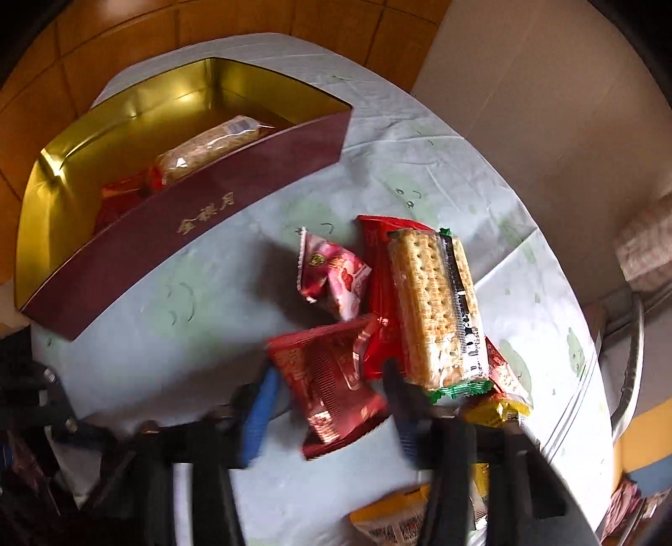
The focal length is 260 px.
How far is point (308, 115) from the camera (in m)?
0.20
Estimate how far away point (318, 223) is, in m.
0.17
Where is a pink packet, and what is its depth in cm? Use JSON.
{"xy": [336, 277], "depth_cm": 13.1}
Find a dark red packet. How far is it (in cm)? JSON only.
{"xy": [332, 387], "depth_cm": 10.6}
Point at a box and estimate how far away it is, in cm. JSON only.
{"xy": [202, 219], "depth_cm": 14.2}
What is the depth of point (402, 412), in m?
0.09
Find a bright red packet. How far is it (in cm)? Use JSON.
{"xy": [378, 269], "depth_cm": 15.4}
